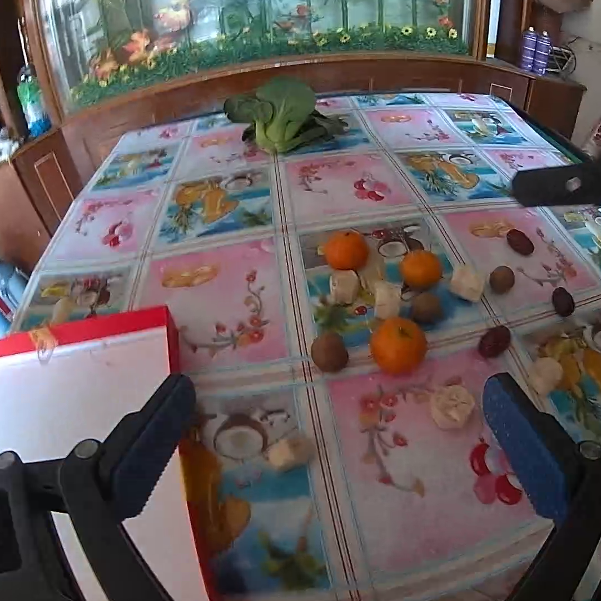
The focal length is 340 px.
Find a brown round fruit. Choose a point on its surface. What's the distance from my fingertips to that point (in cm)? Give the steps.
Where the fingertips would meet: at (337, 369), depth: about 13.1 cm
Brown round fruit: at (329, 352), depth: about 20.7 cm
Forward = object depth - fingertip depth = 20.7 - 13.1 = 7.6 cm
Right of the fingertips: about -0.5 cm
Down from the fingertips: about 1.0 cm
Straight-line distance = sqrt(forward^2 + right^2 + down^2) = sqrt(7.6^2 + (-0.5)^2 + 1.0^2) = 7.7 cm
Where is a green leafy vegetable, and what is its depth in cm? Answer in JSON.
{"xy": [281, 119], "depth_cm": 39.9}
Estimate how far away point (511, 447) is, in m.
0.08
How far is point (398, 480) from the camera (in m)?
0.17
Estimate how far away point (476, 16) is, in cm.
105.0
